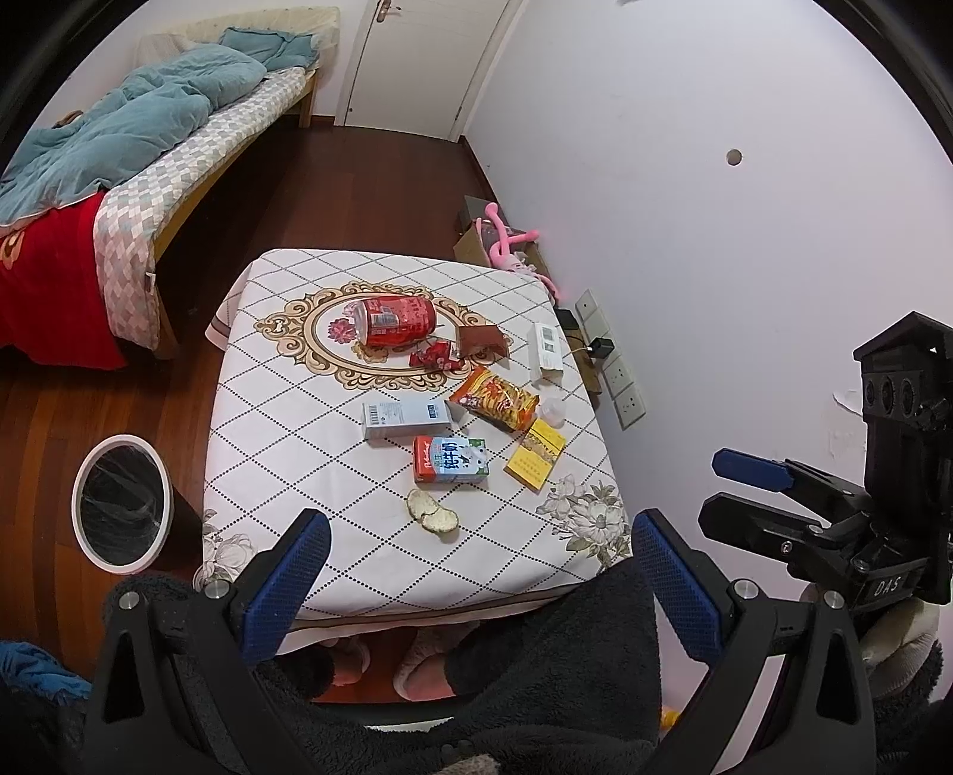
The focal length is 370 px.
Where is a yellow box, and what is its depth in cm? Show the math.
Position in the image: (534, 458)
Edges: (520, 444), (553, 465)
Apparent span = √((553 − 520)² + (465 − 444)²) = 39 px
Real span ≈ 5.4 cm
Depth = focal length × real span / apparent span = 370 × 5.4 / 39 = 51.2 cm
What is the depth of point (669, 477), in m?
0.783
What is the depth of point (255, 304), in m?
0.463
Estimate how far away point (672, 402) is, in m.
0.784
